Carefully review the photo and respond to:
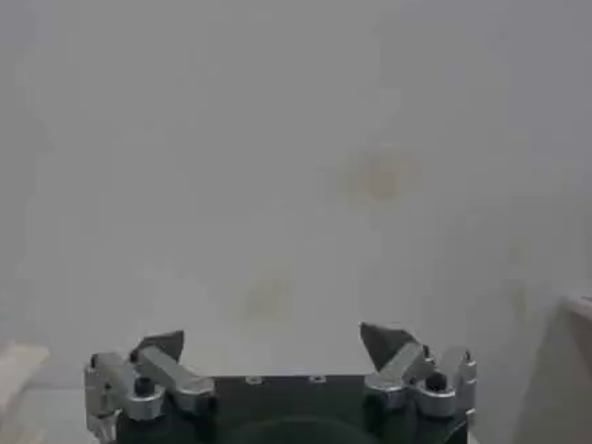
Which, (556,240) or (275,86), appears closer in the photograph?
(275,86)

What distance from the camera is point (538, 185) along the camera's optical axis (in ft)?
2.15

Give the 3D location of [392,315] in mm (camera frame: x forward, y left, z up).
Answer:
(654, -140, -138)

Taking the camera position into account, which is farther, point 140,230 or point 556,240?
point 556,240

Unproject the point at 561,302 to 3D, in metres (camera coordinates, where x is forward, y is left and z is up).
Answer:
(0.680, -0.391, -0.120)

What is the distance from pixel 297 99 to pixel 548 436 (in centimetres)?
64.0

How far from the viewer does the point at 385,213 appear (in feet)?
2.09

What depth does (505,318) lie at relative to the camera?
2.211 ft

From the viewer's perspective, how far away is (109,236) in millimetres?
596

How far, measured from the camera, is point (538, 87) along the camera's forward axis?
25.09 inches

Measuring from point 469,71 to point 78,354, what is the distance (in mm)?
682

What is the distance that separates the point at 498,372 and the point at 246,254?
42.2 cm

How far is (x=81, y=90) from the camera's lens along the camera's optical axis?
1.874 ft

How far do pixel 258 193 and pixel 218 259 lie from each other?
0.11m

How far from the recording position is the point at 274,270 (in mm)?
628

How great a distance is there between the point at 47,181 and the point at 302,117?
36.5 cm

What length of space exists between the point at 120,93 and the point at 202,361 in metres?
0.40

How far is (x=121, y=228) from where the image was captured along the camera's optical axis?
59.7 cm

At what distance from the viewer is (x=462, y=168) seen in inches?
25.20

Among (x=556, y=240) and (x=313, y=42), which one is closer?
(x=313, y=42)

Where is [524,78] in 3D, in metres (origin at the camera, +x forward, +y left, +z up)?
(0.634, -0.312, 0.197)
